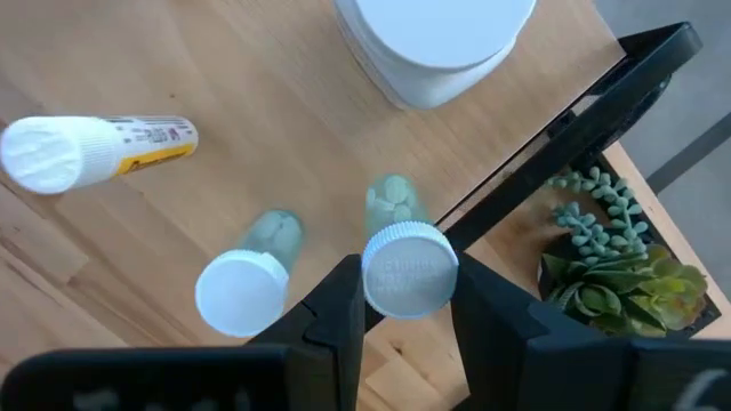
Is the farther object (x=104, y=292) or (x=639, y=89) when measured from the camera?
(x=104, y=292)

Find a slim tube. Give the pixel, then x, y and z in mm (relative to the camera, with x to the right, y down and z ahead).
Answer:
(91, 148), at (-70, -14, 91)

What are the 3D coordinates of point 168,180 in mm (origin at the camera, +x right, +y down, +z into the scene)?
(-89, -11, 159)

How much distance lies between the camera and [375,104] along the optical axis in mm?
157

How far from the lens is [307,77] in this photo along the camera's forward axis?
153mm

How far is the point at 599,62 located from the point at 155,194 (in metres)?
0.199

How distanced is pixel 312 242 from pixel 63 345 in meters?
0.322

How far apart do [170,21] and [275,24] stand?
41 millimetres

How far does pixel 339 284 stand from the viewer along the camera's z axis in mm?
83

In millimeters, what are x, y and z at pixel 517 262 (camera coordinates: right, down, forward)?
(136, 52, 346)

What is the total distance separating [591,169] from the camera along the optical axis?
296mm

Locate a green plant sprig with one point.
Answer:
(605, 246)

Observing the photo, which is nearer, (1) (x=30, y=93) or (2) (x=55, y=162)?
(2) (x=55, y=162)

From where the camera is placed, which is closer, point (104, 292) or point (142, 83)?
point (142, 83)

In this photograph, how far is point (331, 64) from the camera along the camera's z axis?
15.2cm

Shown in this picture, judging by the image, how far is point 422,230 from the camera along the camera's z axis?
0.094 metres

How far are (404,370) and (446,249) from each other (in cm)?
31.5

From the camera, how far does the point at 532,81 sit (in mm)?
157

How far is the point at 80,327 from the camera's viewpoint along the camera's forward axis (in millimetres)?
330
